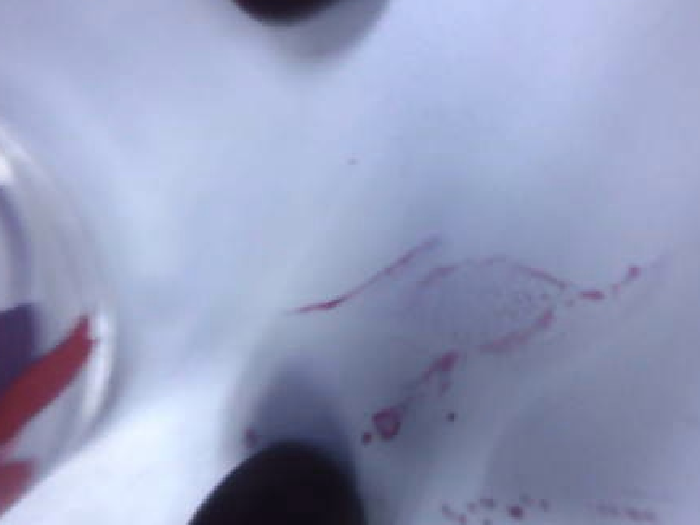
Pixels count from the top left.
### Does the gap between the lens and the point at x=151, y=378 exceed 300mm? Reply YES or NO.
NO

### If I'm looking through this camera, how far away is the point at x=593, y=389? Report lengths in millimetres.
110mm

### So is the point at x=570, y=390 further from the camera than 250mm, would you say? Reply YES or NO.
NO

